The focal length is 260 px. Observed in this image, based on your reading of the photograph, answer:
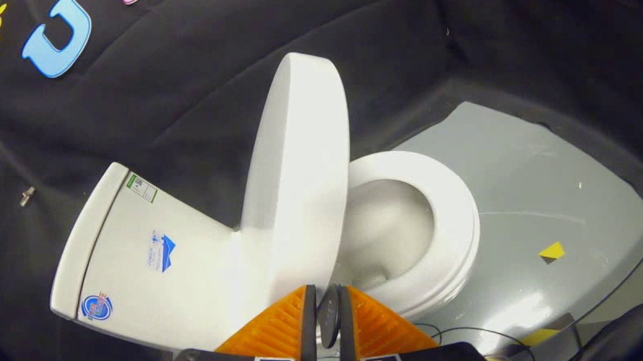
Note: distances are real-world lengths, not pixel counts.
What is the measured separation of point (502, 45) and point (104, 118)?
1.55 meters

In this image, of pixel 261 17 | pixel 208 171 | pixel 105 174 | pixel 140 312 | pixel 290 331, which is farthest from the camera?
pixel 208 171

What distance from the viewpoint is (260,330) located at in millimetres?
91

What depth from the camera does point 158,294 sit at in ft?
1.07

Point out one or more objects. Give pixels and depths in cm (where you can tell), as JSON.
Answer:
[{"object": "tank", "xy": [137, 260], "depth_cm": 33.8}, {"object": "white toilet lid", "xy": [295, 162]}]

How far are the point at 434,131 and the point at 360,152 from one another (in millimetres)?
371

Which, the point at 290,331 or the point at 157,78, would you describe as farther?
the point at 157,78

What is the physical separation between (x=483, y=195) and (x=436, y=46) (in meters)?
0.70

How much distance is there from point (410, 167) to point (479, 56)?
0.89 meters

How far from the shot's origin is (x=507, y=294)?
52.4 centimetres

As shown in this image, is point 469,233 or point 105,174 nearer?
point 469,233

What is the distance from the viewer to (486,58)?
83.2cm

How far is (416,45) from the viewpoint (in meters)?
0.83

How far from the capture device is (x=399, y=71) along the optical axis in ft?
2.98

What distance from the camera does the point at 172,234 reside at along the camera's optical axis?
45.0 centimetres

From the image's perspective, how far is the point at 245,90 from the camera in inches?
31.46

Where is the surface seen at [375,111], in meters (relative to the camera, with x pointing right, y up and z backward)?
(0.220, 0.322, -1.018)

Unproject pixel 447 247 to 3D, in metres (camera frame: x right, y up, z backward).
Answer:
(0.181, -0.111, -0.334)
